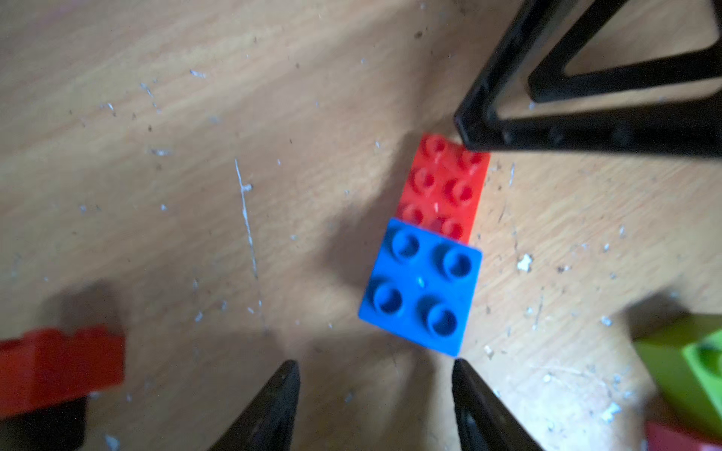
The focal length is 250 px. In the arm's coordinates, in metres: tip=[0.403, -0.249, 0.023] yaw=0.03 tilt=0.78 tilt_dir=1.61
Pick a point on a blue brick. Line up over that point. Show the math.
Blue brick: pixel (422, 282)
Spot straight below the gripper: (369, 364)
Error right in the picture ~ 0.019 m
Error up in the picture ~ 0.028 m
Picture right, in the arm's axes = (cos(yaw), sin(yaw)) = (cos(0.03), sin(0.03)) = (1.000, 0.030)
Picture up, in the arm's axes = (-sin(yaw), cos(yaw)) = (-0.030, 1.000)
Move = error right * picture right + error up * picture up = 0.019 * (1.000, 0.030) + 0.028 * (-0.030, 1.000) = (0.018, 0.029) m
Target = tip + move = (0.403, -0.249) + (0.018, 0.029) = (0.421, -0.220) m
Length of the move = sqrt(0.018**2 + 0.029**2) = 0.034 m
Lined up already (within 0.02 m)? 0.034 >= 0.02, so no
